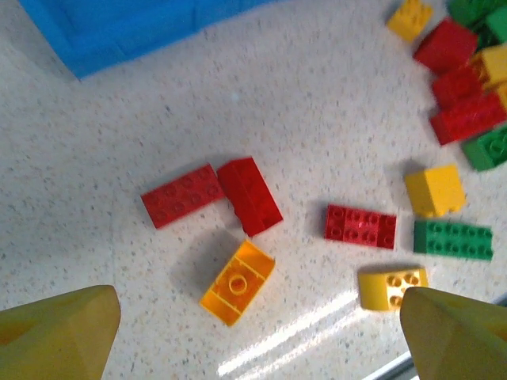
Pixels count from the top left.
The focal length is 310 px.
As far as I can tell, the upside-down orange lego @ (238, 281) is 24 cm from the camera.
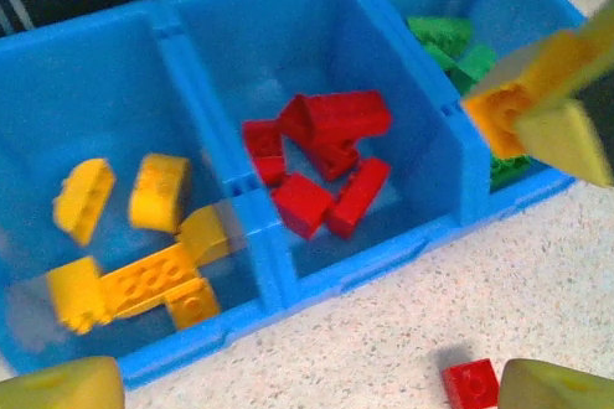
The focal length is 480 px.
As far as I can tell, the blue tray @ (450, 165) is 33 cm from the camera.
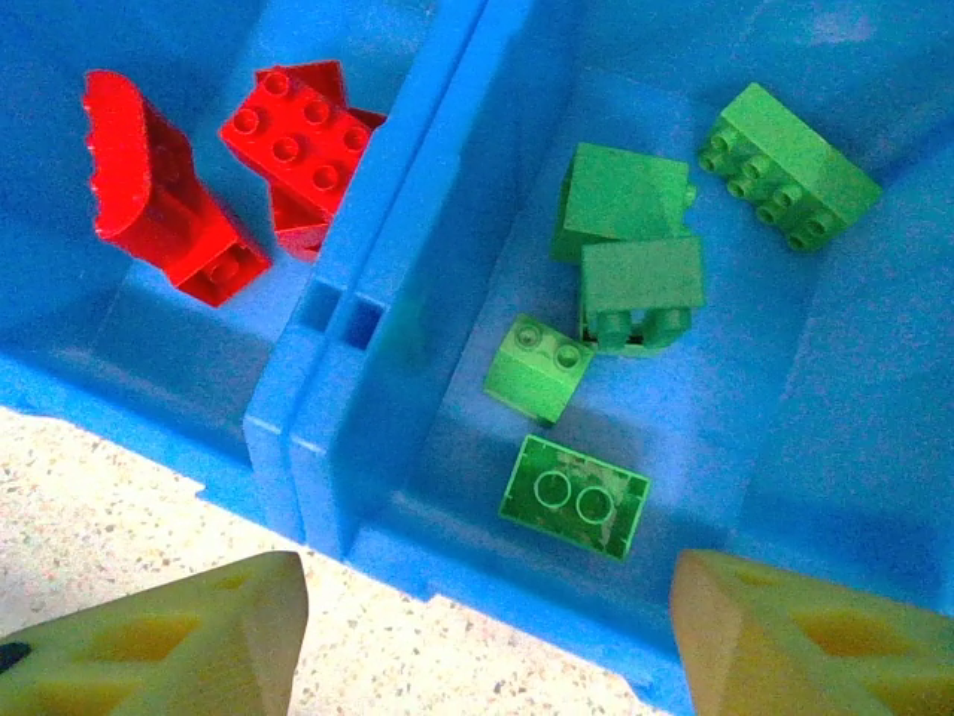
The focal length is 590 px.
As far as I can tell, the blue containers @ (358, 343) are 14 cm from the camera.
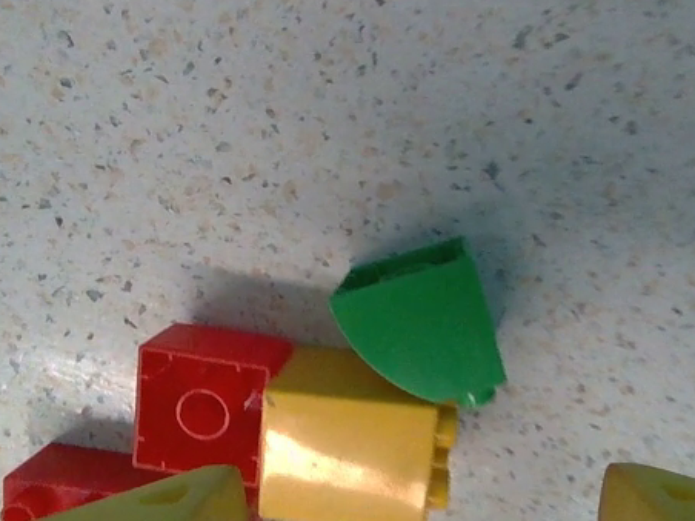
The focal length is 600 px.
As far as I can tell, the yellow brick @ (348, 458) is 13 cm from the camera.
